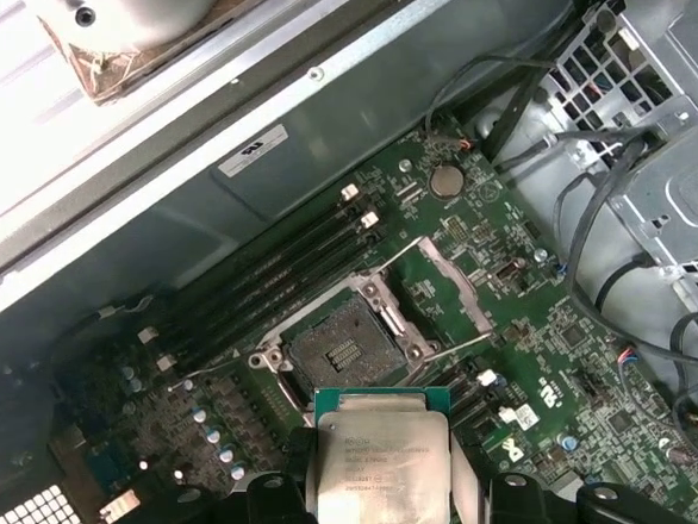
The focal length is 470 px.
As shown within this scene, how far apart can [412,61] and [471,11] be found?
3.1 cm

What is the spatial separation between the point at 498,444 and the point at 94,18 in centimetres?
36.7

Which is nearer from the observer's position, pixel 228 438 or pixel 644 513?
pixel 644 513

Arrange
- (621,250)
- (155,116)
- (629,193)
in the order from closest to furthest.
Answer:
(629,193) → (621,250) → (155,116)

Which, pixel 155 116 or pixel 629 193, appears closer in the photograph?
pixel 629 193

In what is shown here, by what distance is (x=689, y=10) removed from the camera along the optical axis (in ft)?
0.706

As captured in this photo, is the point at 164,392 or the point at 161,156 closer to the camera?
the point at 161,156

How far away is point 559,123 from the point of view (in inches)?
12.32

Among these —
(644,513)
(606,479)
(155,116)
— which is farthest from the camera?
(155,116)

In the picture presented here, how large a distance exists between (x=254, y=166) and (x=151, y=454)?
19.8 cm

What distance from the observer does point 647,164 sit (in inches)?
8.34

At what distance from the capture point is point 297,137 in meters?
0.205

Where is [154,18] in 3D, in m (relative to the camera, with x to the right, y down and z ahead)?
(-0.127, -0.159, 0.309)

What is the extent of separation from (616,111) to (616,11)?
0.190 feet

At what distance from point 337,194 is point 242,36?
141mm

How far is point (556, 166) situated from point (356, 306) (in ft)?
0.531

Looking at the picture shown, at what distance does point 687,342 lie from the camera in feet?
0.977

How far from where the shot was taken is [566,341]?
0.942ft

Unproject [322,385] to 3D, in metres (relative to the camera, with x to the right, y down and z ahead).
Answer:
(-0.016, 0.075, 0.286)

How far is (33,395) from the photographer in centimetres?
24.0

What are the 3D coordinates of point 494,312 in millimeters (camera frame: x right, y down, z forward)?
(90, 31, 290)

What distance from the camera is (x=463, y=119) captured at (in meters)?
0.314

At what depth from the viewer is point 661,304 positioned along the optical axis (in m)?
0.299
